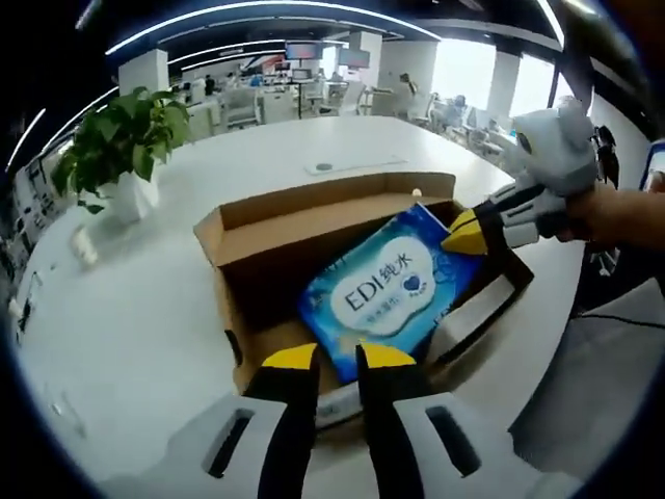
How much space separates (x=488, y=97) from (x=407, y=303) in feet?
17.32

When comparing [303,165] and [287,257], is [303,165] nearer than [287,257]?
No

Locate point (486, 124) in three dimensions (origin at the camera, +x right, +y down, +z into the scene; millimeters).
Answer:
(2789, -2355, 2999)

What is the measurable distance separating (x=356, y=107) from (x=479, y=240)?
2.73m

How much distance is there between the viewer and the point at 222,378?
6.76 inches

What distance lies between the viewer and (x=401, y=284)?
0.645 ft

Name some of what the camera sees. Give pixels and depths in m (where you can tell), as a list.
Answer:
- white table [135,301]
- potted plant [116,146]
- open cardboard shoe box [312,270]: 0.221 m

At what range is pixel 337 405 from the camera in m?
0.14

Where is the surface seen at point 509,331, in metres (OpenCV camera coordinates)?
(0.232, 0.114, 0.219)

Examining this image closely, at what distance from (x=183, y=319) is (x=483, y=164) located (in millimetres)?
963

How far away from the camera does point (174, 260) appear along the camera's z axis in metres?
0.27

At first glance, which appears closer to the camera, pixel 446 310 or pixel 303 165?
pixel 446 310

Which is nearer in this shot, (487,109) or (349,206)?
(349,206)

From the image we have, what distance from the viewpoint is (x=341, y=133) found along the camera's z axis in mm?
730

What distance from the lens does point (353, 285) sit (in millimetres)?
206

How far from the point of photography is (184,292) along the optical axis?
0.782ft

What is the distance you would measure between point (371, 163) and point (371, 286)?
42.5cm

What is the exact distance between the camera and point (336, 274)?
21.5cm
